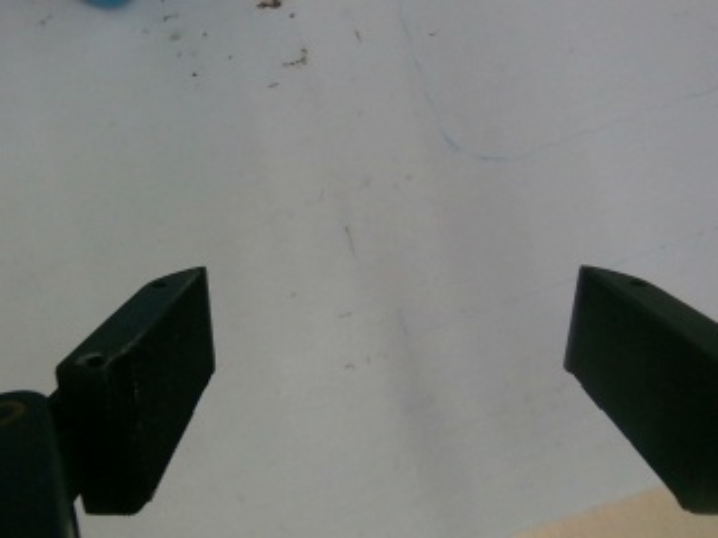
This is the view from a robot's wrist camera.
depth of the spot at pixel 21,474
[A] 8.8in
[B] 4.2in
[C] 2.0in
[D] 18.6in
[C]

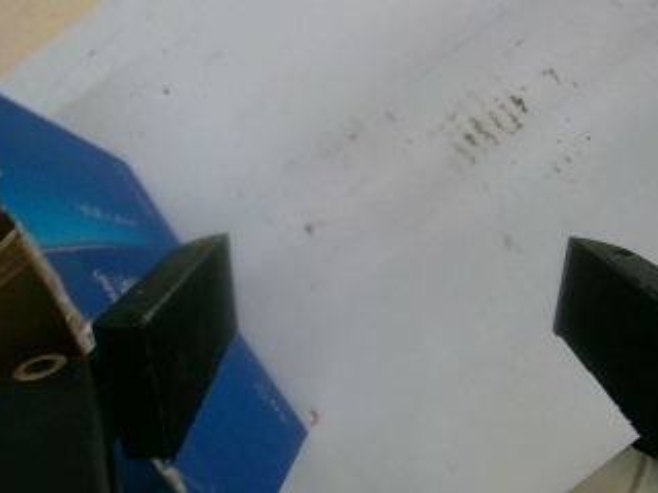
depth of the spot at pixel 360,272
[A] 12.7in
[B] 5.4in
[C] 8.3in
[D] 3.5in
[A]

